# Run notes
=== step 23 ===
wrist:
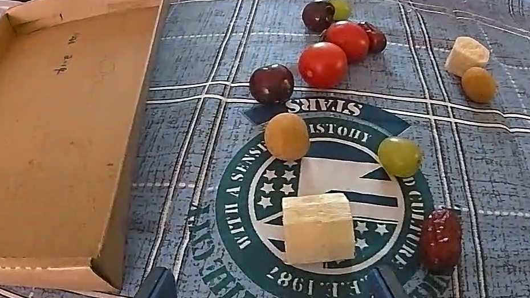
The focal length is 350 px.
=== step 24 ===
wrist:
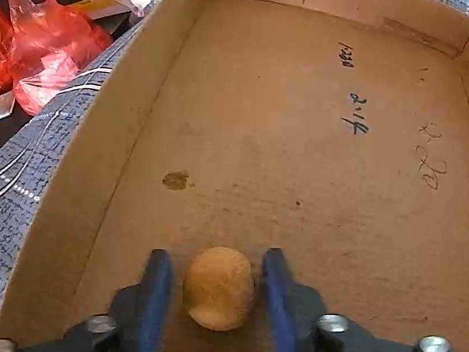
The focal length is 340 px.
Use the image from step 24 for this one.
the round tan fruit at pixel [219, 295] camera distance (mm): 103
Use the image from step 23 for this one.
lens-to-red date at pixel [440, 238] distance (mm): 153
